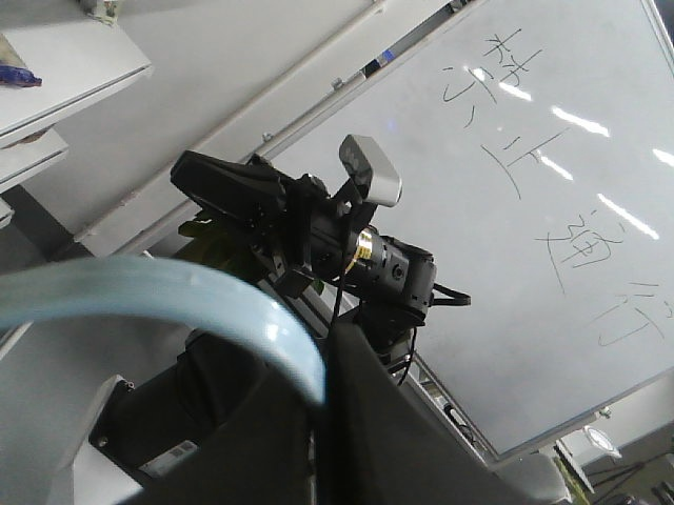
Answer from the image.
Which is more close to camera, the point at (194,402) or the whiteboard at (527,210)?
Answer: The point at (194,402)
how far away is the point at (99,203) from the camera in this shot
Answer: 1.62m
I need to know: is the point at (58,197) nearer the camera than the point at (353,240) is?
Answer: No
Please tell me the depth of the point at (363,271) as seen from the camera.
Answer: 0.44m
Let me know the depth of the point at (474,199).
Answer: 1.27m
